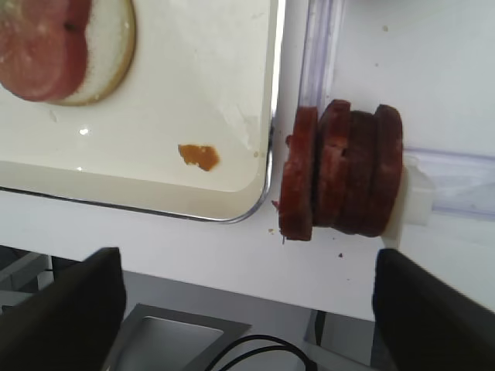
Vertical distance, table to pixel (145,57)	0 millimetres
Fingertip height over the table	110 millimetres
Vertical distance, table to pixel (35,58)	27 millimetres
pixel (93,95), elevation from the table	16 millimetres
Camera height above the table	211 millimetres
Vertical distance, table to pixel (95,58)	18 millimetres
